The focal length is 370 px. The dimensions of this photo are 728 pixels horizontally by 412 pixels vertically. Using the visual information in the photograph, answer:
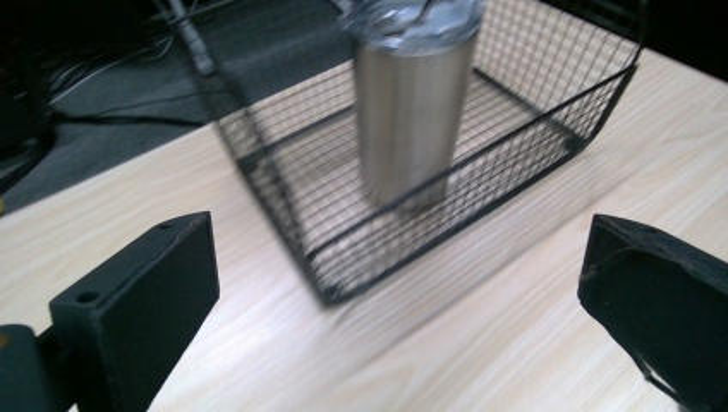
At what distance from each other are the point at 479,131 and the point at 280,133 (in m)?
0.229

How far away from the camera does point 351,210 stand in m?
0.367

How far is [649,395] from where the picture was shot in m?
0.256

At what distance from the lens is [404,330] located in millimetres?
293

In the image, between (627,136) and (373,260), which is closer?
(373,260)

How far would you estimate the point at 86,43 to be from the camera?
5.377 ft

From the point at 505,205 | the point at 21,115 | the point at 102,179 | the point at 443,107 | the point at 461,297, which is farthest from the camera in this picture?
the point at 21,115

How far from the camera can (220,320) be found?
0.309 metres

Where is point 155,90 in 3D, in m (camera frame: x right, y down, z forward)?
(-0.894, -0.499, 1.586)

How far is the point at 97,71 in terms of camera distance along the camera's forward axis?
5.583 ft

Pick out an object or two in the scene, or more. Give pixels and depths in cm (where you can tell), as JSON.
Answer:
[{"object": "metal cylinder", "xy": [412, 103], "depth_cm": 25.5}, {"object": "wire basket", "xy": [284, 198]}]

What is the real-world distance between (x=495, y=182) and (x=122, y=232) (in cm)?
37.5

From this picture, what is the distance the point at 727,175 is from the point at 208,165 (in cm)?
53.3

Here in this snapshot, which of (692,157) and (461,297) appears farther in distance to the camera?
(692,157)

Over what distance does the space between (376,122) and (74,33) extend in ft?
6.405

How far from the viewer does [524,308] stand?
29.7cm

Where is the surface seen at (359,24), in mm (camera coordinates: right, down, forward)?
(-3, -117, 240)

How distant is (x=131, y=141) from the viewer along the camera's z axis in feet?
4.602
